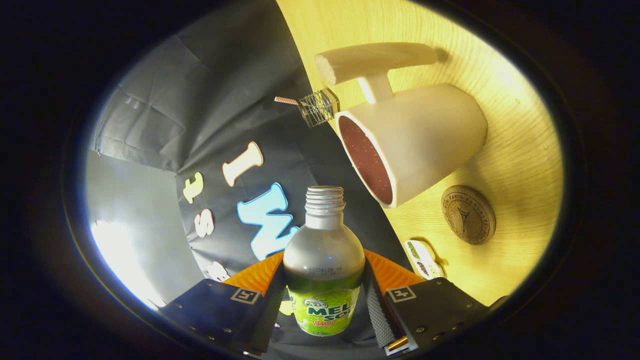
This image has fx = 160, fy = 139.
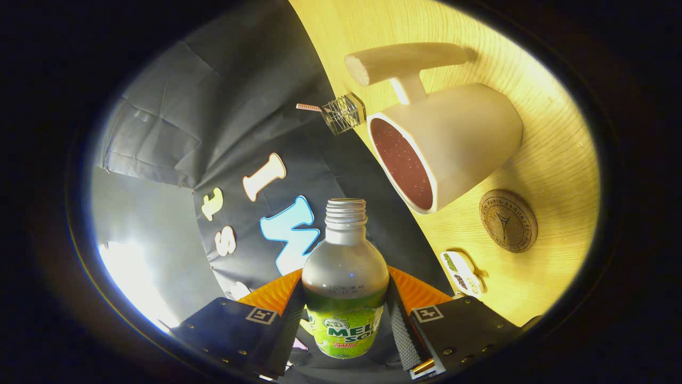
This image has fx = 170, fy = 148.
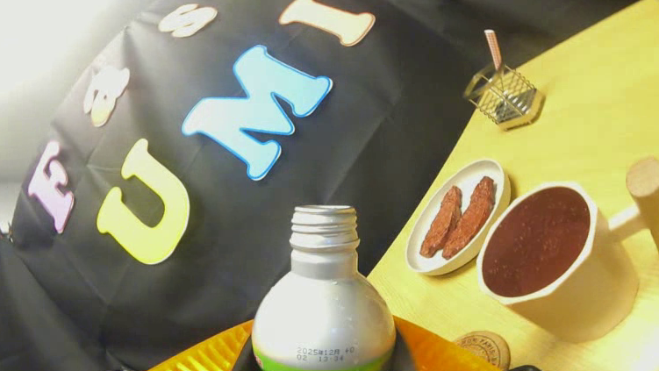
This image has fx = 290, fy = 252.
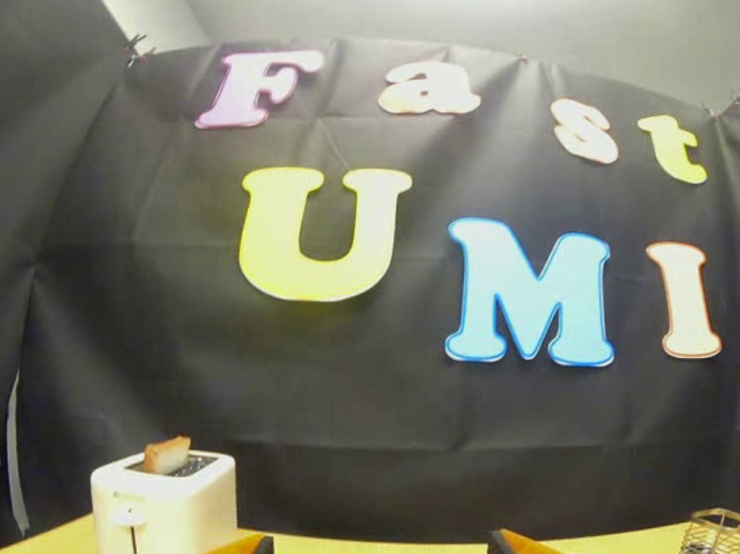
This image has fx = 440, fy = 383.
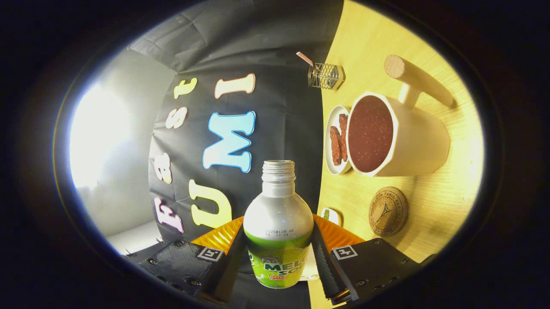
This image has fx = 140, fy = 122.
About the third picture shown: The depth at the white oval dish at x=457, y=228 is 13.2 inches.
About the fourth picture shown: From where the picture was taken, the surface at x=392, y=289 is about 29.5 inches away.
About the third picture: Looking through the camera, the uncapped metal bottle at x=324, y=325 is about 3.6 inches away.
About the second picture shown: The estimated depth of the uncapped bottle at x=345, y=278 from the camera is 3.7 inches.
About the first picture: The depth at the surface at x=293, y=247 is 4.2 inches.
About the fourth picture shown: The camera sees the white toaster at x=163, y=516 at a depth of 12.6 inches.
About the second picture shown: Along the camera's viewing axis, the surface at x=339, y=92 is 18.1 inches out.
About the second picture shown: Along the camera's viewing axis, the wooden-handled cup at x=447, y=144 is 2.6 inches out.
